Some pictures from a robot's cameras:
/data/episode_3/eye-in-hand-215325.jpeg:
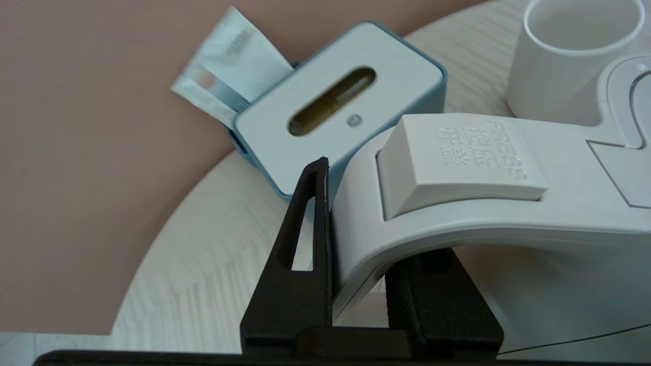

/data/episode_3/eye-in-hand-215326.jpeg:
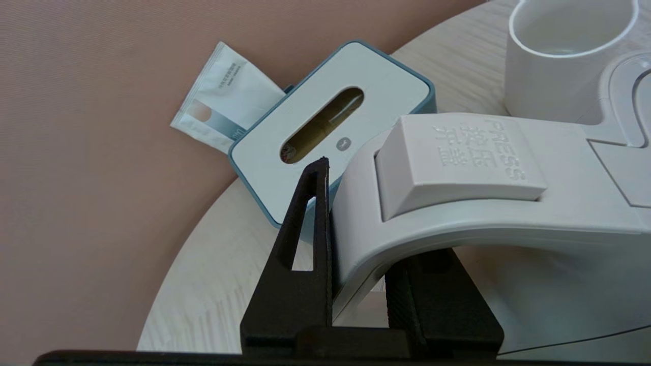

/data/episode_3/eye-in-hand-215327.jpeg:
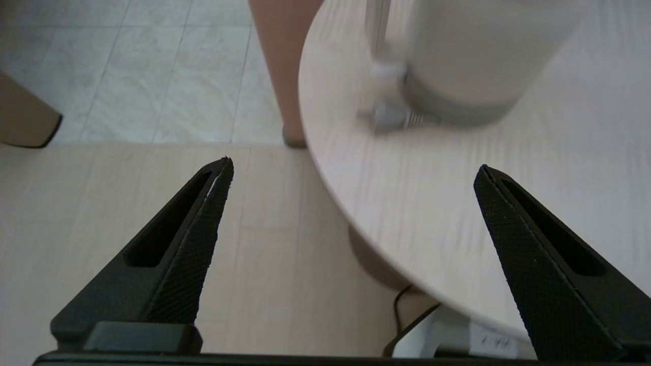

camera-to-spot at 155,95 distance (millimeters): 1357
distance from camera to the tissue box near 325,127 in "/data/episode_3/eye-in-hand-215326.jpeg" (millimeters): 311
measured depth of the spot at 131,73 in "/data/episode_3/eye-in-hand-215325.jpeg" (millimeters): 309
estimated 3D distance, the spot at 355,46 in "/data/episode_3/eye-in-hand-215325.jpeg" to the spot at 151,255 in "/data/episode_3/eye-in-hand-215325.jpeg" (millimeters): 331
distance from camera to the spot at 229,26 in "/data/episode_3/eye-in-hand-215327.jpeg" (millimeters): 1492
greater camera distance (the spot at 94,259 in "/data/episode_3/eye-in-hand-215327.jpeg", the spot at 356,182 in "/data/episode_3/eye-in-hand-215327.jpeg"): spot at 94,259 in "/data/episode_3/eye-in-hand-215327.jpeg"
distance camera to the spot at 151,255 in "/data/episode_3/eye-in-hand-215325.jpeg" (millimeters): 394
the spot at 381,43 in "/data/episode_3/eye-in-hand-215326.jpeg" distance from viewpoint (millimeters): 427
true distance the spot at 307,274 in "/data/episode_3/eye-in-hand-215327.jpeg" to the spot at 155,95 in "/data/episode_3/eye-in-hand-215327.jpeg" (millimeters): 968
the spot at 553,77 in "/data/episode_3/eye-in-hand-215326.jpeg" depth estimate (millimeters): 240
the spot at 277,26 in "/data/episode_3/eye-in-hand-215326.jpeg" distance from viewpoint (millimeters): 339
